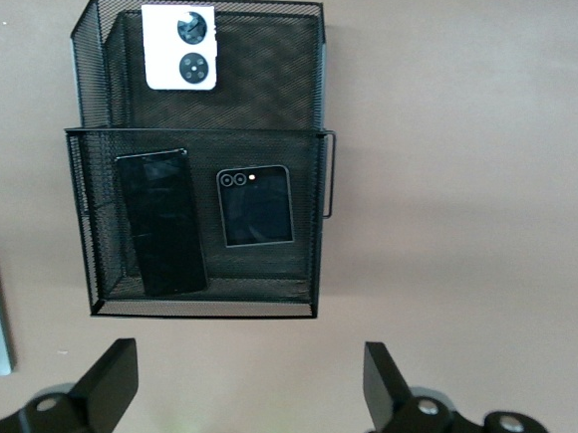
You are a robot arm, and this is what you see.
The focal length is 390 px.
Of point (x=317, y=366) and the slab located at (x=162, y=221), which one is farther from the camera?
point (x=317, y=366)
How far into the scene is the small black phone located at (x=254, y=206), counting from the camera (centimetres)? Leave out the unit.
39.0
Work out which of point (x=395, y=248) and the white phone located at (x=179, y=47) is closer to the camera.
white phone located at (x=179, y=47)
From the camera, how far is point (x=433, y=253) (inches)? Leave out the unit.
22.4
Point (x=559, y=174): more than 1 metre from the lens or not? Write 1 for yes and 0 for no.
0
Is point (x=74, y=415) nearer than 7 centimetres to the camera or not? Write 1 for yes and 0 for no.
0
